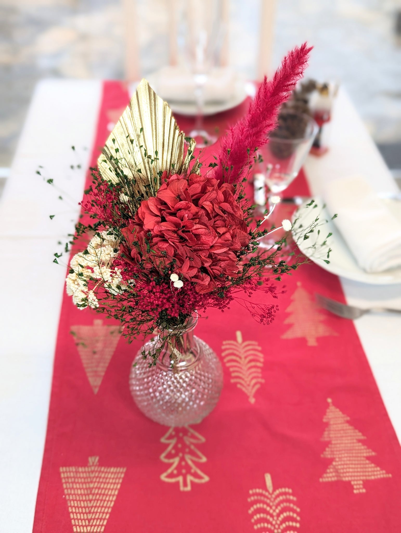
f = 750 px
what is distance of the point at x=277, y=386 to the camera
(in meters) Digits only. 0.759
How far are the textured glass vase at x=177, y=379 and the wine glass at x=283, y=163 from each other? (in meters) Digits only. 0.331
For the textured glass vase at x=177, y=379 and the wine glass at x=283, y=163, whose distance to the camera is larger? wine glass
please estimate depth for the pink pampas grass plume
(in meters) Digits only. 0.616
What's the depth of the point at x=153, y=444 in this frame? (in meters) Digits only. 0.709
